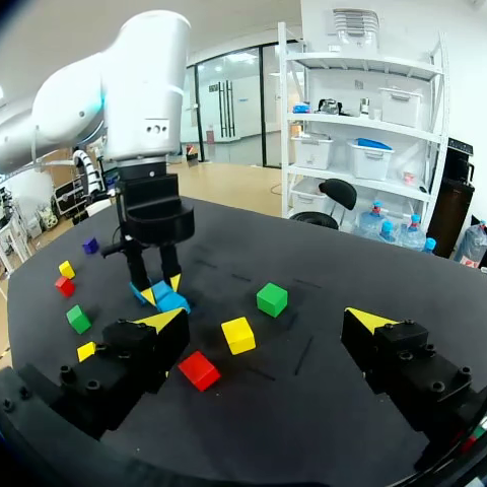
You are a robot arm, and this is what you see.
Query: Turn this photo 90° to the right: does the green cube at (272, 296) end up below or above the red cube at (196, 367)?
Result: below
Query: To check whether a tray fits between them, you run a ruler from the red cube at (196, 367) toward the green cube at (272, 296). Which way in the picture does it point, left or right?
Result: right
